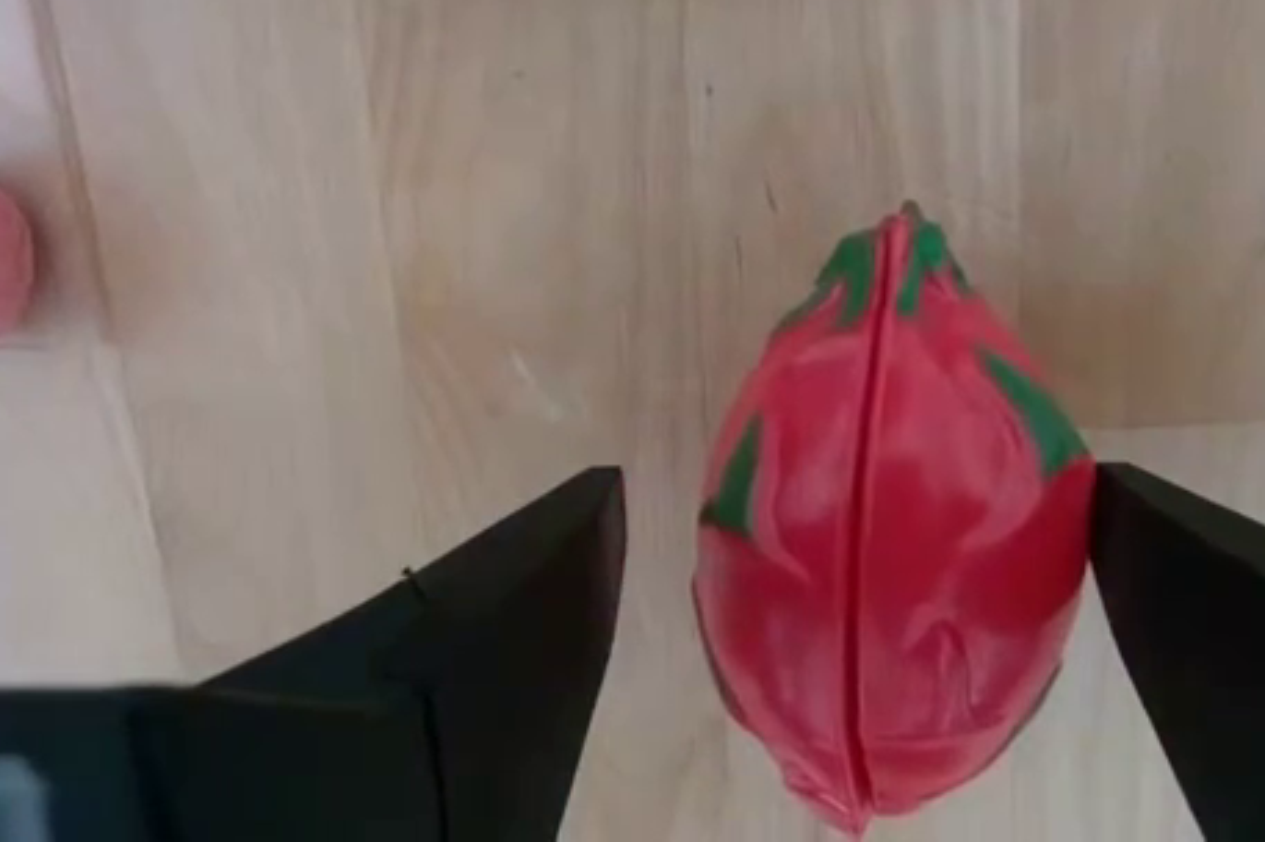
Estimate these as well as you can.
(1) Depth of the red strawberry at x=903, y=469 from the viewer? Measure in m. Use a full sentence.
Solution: The camera sees the red strawberry at x=903, y=469 at a depth of 0.091 m.
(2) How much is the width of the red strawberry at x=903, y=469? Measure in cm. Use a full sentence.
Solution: Width-wise, the red strawberry at x=903, y=469 comes in at 4.8 cm.
